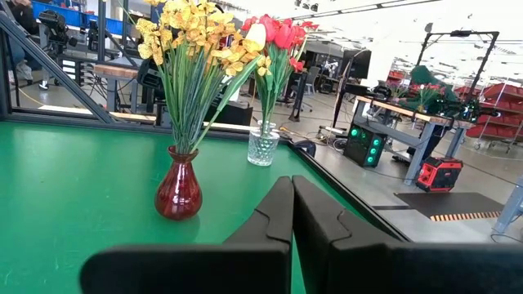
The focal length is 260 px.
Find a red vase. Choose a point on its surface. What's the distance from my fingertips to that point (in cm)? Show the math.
Where the fingertips would meet: pixel (285, 189), depth: about 10.9 cm
Red vase: pixel (178, 193), depth: about 37.8 cm
Ahead = object depth - fingertip depth = 37.8 - 10.9 = 26.9 cm
Right of the fingertips: about -12.7 cm
Down from the fingertips: about 5.1 cm
Distance = sqrt(ahead^2 + right^2 + down^2) = sqrt(26.9^2 + (-12.7)^2 + 5.1^2) = 30.2 cm
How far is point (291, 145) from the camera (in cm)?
80.2
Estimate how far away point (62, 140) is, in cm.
55.3
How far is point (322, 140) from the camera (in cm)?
435.4
